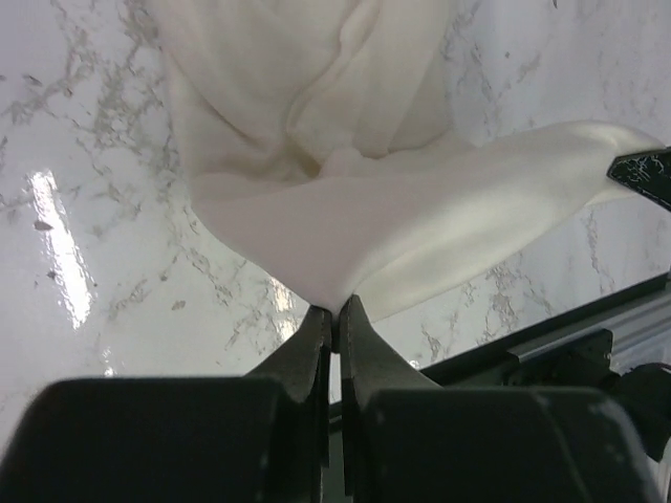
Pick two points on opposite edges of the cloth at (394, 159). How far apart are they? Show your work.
True size: about 28.6 cm
Opposite edges: (180, 159), (612, 159)
Apparent size = 612 - 180 = 432 px
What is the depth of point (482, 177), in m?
0.195
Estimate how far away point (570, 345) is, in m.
0.539
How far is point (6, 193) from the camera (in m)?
0.256
